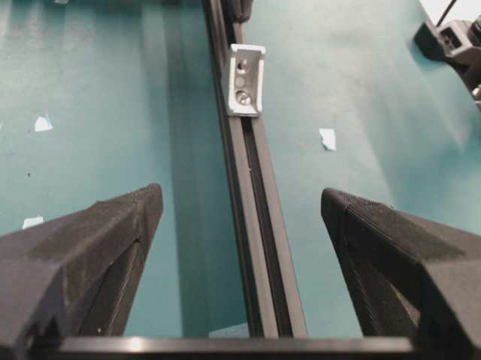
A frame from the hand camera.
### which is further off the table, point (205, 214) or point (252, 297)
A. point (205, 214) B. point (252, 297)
B.

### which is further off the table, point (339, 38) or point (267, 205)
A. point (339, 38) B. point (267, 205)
B.

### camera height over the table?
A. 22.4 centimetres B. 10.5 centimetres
A.

